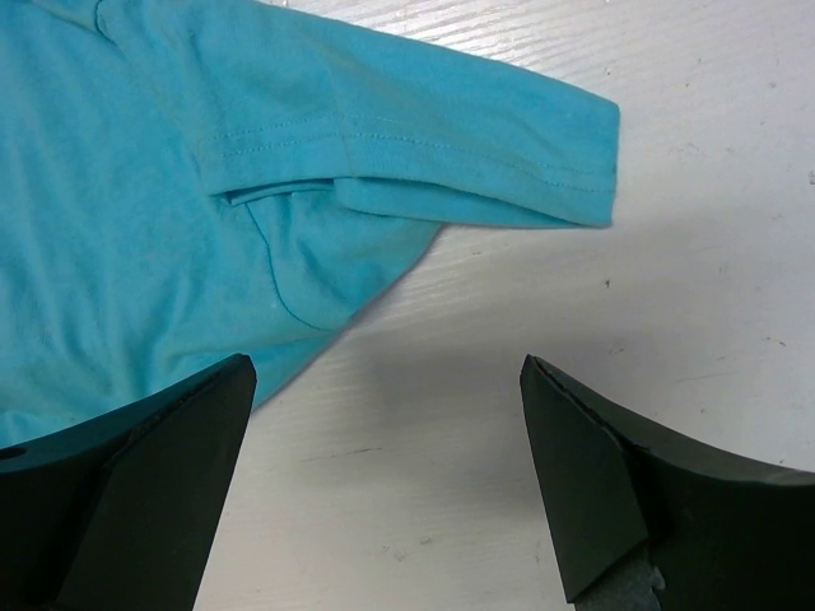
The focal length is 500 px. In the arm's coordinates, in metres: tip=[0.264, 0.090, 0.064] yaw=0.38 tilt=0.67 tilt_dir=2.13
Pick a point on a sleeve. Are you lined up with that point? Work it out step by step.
Sleeve: at (484, 145)
Going straight down, the gripper lands at: (412, 323)
Error right in the picture ≈ 0.027 m
Error up in the picture ≈ 0.067 m
Picture right, in the arm's axes = (cos(yaw), sin(yaw)) = (cos(0.38), sin(0.38)) = (0.929, 0.371)
Picture up, in the arm's axes = (-sin(yaw), cos(yaw)) = (-0.371, 0.929)
Move = error right × picture right + error up × picture up = 0.027 × (0.929, 0.371) + 0.067 × (-0.371, 0.929) = (0.000, 0.072) m
Goal = tip + move = (0.264, 0.090) + (0.000, 0.072) = (0.264, 0.162) m
Length of the move = √(0.000² + 0.072²) = 0.072 m
Lined up (within 0.02 m)? 0.072 ≥ 0.02, so no
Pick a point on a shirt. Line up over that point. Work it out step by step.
Shirt: at (192, 191)
Going straight down, the gripper lands at: (412, 323)
Error right in the picture ≈ -0.087 m
Error up in the picture ≈ 0.052 m
Picture right, in the arm's axes = (cos(yaw), sin(yaw)) = (cos(0.38), sin(0.38)) = (0.929, 0.371)
Picture up, in the arm's axes = (-sin(yaw), cos(yaw)) = (-0.371, 0.929)
Move = error right × picture right + error up × picture up = -0.087 × (0.929, 0.371) + 0.052 × (-0.371, 0.929) = (-0.100, 0.016) m
Goal = tip + move = (0.264, 0.090) + (-0.100, 0.016) = (0.164, 0.106) m
Length of the move = √((-0.100)² + 0.016²) = 0.101 m
Already lined up (within 0.02 m)? 0.101 ≥ 0.02, so no
